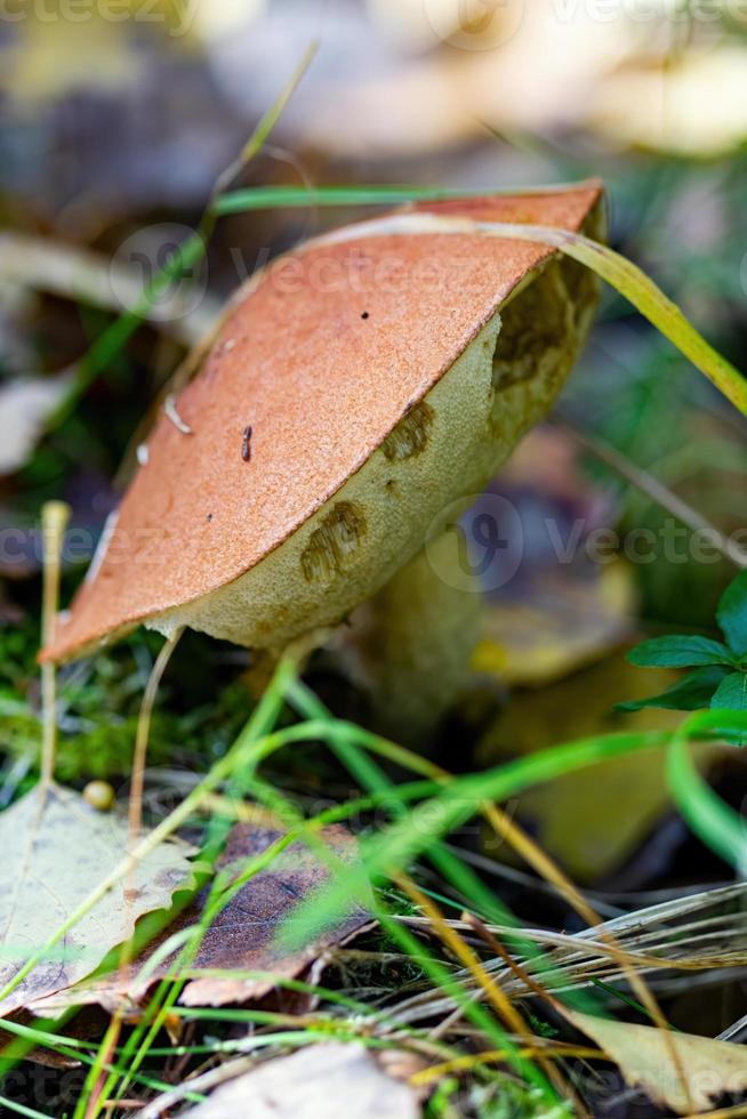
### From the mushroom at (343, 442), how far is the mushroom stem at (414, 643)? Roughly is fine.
Straight-line distance, the mushroom at (343, 442) to the mushroom stem at (414, 643): 0.07 m.

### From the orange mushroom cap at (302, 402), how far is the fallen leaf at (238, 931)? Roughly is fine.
Straight-line distance, the orange mushroom cap at (302, 402) to the fallen leaf at (238, 931): 0.07 m.

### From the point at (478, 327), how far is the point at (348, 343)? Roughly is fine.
Straight-line distance, the point at (478, 327) to the point at (348, 343): 0.02 m.

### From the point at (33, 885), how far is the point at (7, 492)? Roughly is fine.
Straight-line distance, the point at (33, 885) to the point at (7, 492): 0.11 m.

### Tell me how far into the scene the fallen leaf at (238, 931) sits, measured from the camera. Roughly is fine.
Relative to the camera, the fallen leaf at (238, 931) sits at a depth of 0.18 m.

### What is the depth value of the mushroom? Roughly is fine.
Measured from the camera, the mushroom is 0.18 m away.

